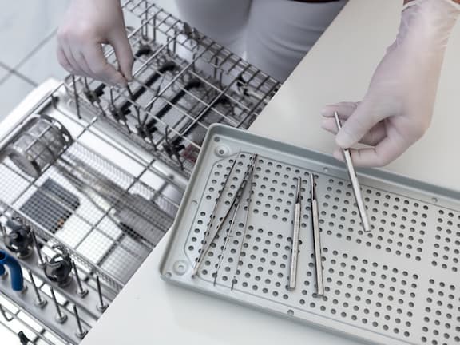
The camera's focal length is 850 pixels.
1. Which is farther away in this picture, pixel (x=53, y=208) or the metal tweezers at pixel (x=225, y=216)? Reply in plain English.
Pixel (x=53, y=208), it's more distant.
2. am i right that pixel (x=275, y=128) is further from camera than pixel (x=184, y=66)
no
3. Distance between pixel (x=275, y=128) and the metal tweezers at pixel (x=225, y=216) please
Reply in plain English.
My estimate is 13.3 centimetres.
